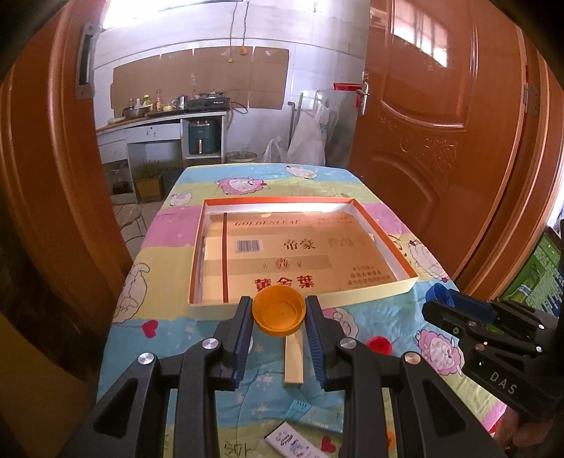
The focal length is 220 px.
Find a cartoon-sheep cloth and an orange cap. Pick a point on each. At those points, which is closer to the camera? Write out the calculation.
Cartoon-sheep cloth: at (169, 218), depth ~ 36.5 cm
Orange cap: at (279, 314), depth ~ 11.0 cm
Compare the depths: 11.0 < 36.5
Closer to the camera: orange cap
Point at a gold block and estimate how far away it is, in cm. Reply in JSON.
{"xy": [294, 359], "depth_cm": 18.5}
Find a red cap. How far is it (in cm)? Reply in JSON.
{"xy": [381, 344], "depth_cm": 20.7}
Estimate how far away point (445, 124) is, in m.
0.456
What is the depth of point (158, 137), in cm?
132.2
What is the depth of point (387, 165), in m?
0.800
